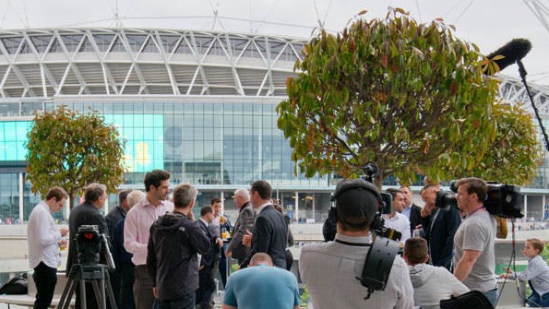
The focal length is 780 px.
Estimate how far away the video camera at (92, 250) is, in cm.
464.5
